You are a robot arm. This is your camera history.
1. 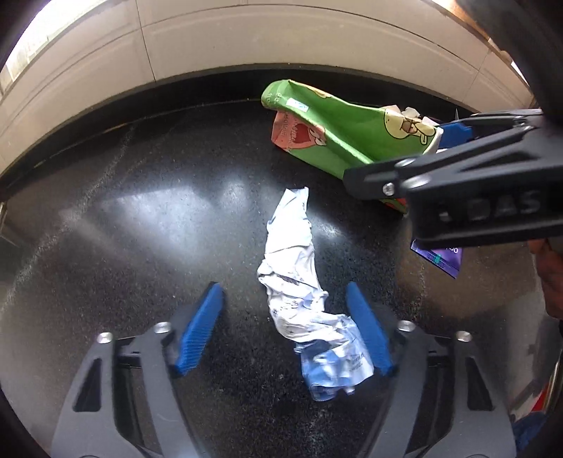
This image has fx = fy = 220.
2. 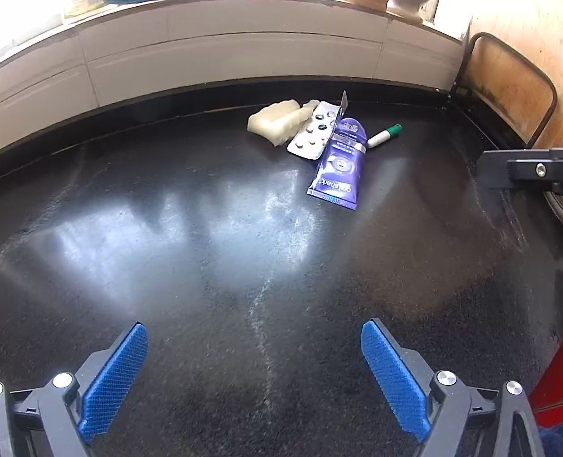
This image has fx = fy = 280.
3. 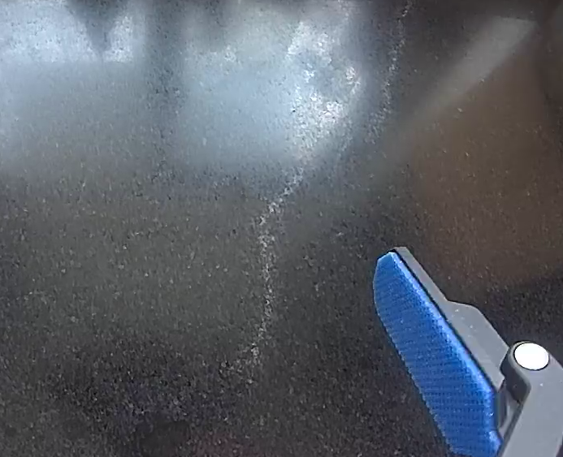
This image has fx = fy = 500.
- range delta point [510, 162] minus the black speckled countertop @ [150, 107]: 5.6 centimetres.
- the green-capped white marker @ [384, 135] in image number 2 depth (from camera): 35.9 centimetres.
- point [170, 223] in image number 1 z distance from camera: 14.1 centimetres.
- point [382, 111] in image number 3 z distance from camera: 31.7 centimetres.
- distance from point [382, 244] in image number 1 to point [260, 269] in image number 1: 8.8 centimetres.
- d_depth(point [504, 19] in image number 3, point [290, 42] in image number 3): 6.4 centimetres.
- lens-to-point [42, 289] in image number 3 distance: 23.7 centimetres.
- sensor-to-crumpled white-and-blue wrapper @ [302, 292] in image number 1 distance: 10.2 centimetres.
